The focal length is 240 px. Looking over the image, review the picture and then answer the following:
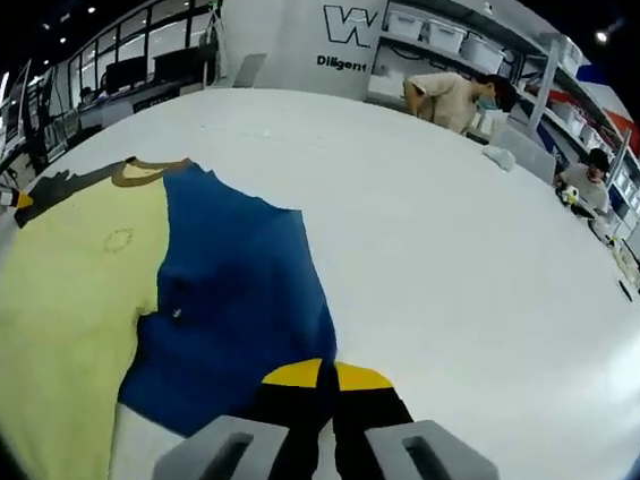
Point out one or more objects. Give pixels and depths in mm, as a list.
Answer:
- blue sleeve panel (230,292): 137 mm

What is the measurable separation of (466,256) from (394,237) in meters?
0.08

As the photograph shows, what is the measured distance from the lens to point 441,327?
14.5 cm

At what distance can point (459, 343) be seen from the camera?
136 mm

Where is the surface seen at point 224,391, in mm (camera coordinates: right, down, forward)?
(-47, 74, 94)

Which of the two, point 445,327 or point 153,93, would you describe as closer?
point 445,327

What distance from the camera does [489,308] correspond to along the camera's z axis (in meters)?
0.16

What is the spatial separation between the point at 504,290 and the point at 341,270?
0.17 m

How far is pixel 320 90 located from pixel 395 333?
2609mm

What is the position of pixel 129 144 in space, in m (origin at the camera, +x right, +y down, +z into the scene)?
(-0.375, -0.196, 0.333)

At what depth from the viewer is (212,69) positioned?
1826mm

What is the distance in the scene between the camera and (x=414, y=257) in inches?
7.68

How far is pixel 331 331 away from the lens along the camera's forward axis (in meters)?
0.13

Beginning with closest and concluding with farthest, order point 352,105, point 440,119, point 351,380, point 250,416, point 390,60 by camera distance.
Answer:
point 250,416
point 351,380
point 352,105
point 440,119
point 390,60

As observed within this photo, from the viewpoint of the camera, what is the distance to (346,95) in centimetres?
216.0

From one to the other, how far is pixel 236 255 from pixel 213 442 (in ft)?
0.42

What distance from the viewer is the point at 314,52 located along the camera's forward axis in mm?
1908

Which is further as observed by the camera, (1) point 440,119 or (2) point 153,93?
(2) point 153,93
